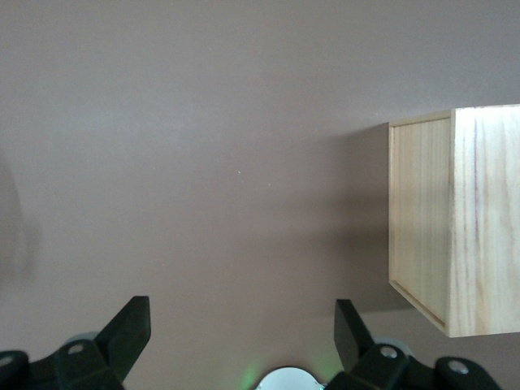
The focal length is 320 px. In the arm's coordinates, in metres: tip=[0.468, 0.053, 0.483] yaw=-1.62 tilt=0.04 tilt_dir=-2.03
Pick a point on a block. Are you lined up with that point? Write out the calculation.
Block: at (453, 194)
Going straight down, the gripper lands at: (249, 204)
Gap right in the image ≈ 0.293 m
Gap up in the image ≈ 0.032 m
Image right, in the arm's axes = (cos(yaw), sin(yaw)) = (cos(-1.62), sin(-1.62)) = (-0.049, -0.999)
Image up, in the arm's axes = (-sin(yaw), cos(yaw)) = (0.999, -0.049)
Move = gap right · image right + gap up · image up = 0.293 · (-0.049, -0.999) + 0.032 · (0.999, -0.049) = (0.018, -0.294) m
Goal = tip + move = (0.468, 0.053) + (0.018, -0.294) = (0.486, -0.241) m
Distance to move = √(0.018² + (-0.294)²) = 0.295 m
Lined up (within 0.02 m)? 0.295 ≥ 0.02, so no
